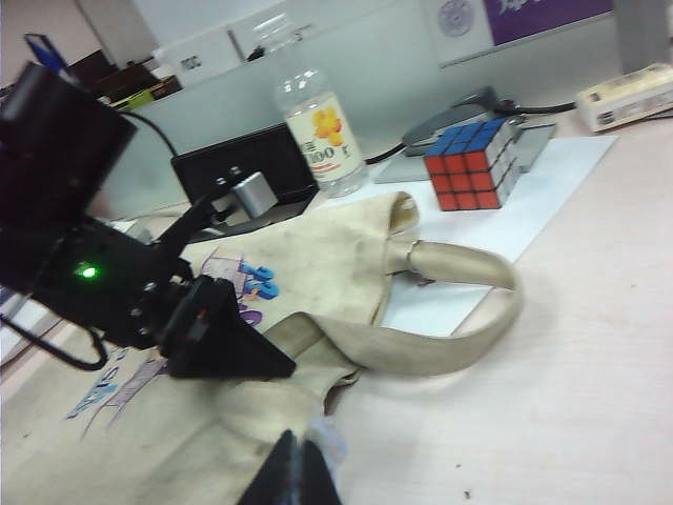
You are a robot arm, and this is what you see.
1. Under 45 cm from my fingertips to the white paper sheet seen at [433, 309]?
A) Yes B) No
A) Yes
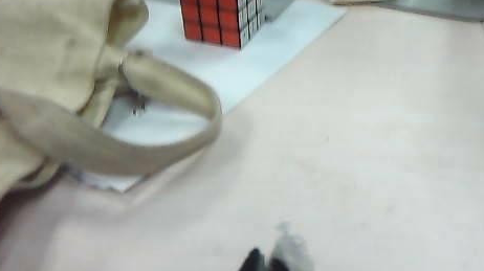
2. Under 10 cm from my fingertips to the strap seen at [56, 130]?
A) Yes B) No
B) No
